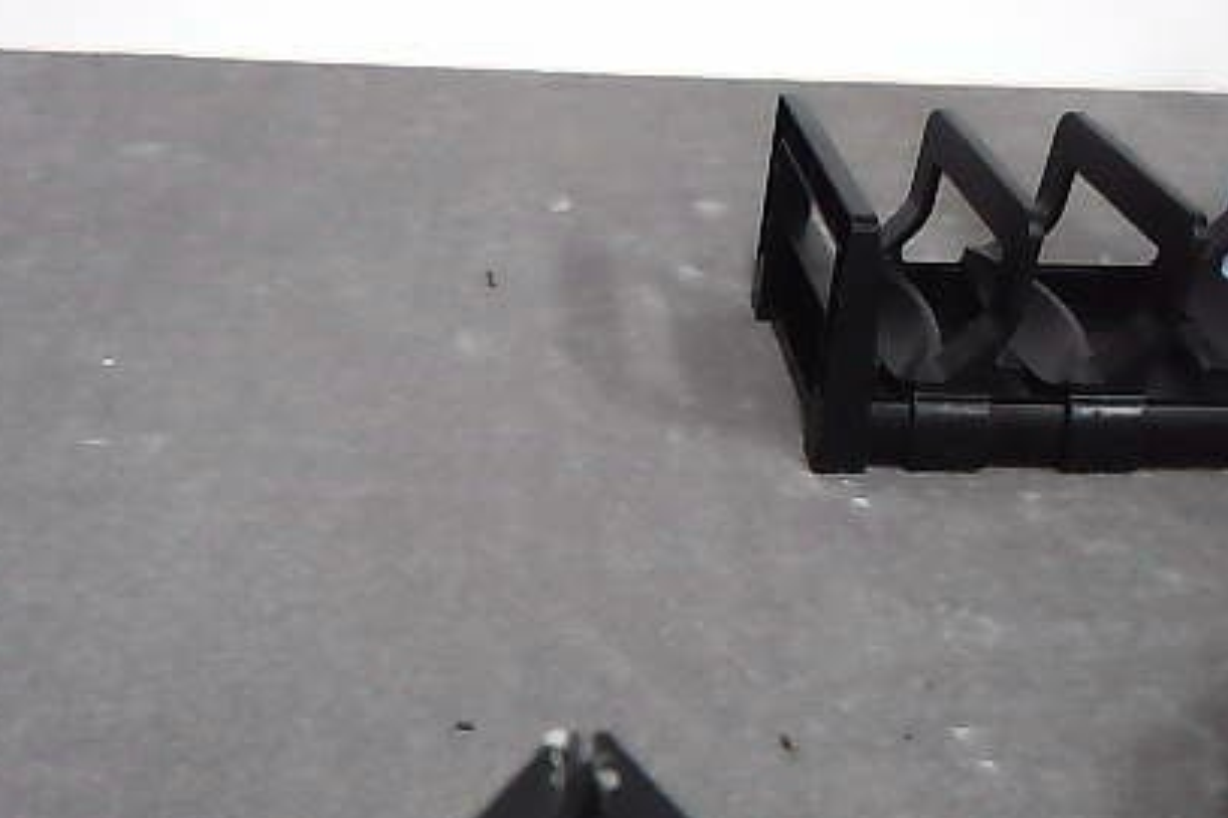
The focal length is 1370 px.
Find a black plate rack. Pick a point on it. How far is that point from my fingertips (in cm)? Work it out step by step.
Where the fingertips would meet: pixel (580, 779), depth: about 13.3 cm
Black plate rack: pixel (985, 357), depth: about 40.2 cm
Forward = object depth - fingertip depth = 40.2 - 13.3 = 26.9 cm
Right of the fingertips: about 11.8 cm
Down from the fingertips: about -7.0 cm
Distance = sqrt(forward^2 + right^2 + down^2) = sqrt(26.9^2 + 11.8^2 + (-7.0)^2) = 30.2 cm
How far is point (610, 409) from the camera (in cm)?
42.9
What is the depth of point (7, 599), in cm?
33.2
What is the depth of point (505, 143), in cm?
63.7
